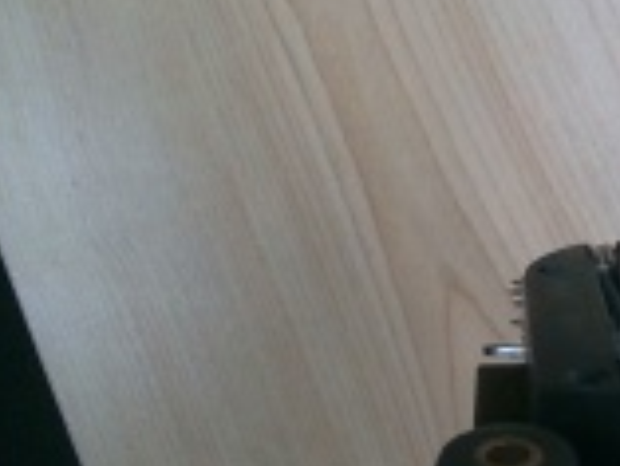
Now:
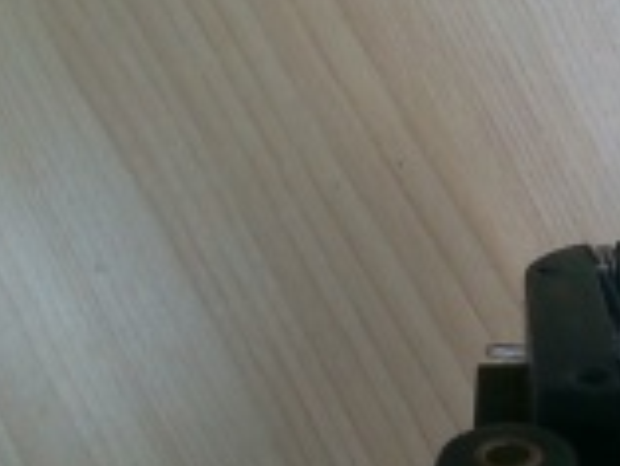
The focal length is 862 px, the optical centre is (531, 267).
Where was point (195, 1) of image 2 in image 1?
out of view
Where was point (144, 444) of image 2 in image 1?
[495, 139]
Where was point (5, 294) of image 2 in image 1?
out of view
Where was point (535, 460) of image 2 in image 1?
on the gripper
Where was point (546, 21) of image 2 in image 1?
out of view
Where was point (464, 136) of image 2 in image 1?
out of view
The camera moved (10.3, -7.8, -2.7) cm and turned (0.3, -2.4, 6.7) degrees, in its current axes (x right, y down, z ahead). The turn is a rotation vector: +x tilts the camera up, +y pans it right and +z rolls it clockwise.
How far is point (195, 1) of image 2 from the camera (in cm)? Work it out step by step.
Same point in image 1: out of view, so can't triangulate
Depth by eye ≈ 24.2 cm
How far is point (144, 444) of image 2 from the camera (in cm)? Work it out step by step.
Same point in image 1: (495, 139)
Lens distortion: small
With the camera's turn undone = (495, 139) rotated by (-0.3, 2.4, -6.7) degrees = (517, 147)
Parallax in x = 517 - 144 = 373 px
Pixels from centre = 517 - 531 = -14 px
Depth = (focal length * move right - pixels from centre * move ahead) / parallax = (862 * 10.3 - (-14) * (-2.7)) / 373 = (8878.6 - 37.8) / 373 = 8840.8 / 373 = 23.7 cm
